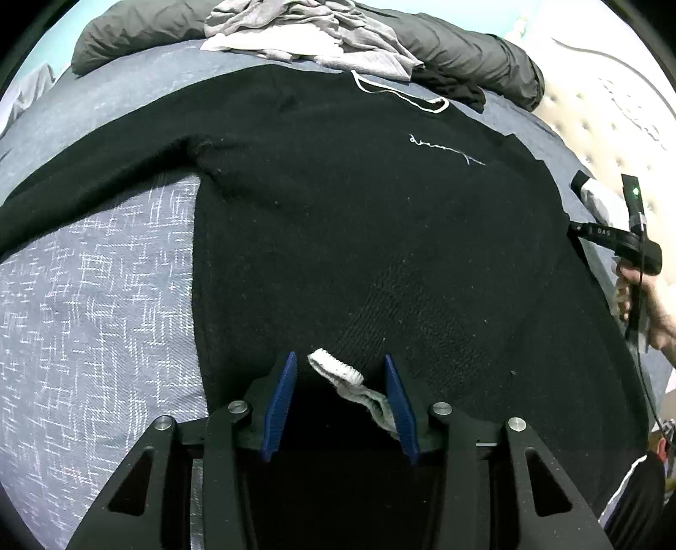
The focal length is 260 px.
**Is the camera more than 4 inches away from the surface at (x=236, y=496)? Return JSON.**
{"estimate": false}

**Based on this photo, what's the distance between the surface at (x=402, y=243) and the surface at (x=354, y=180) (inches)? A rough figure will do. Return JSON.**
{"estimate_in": 2}

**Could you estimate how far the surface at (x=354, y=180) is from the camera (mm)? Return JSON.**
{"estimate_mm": 162}

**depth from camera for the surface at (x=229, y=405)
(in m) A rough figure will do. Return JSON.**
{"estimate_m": 0.07}

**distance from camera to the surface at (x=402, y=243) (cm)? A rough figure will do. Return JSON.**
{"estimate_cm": 15}

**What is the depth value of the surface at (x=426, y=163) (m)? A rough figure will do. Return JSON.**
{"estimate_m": 0.20}

